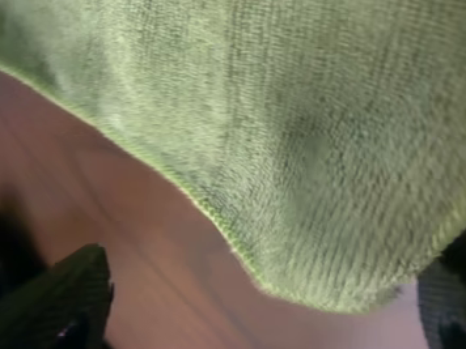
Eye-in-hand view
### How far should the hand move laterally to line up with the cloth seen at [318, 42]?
0.013m to the right

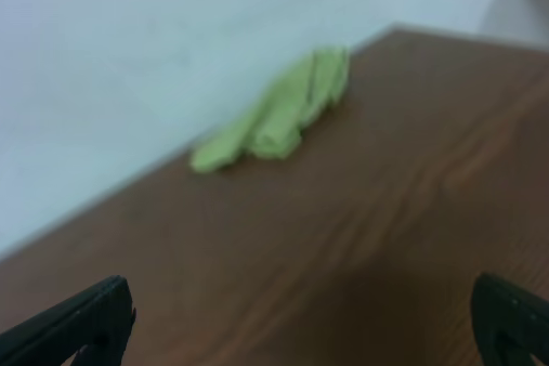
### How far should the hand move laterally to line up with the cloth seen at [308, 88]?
0.012m to the right

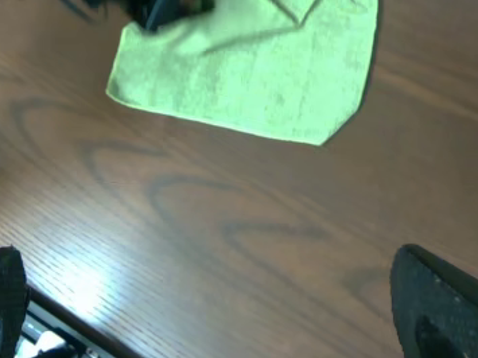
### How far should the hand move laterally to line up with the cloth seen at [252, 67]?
0.058m to the right

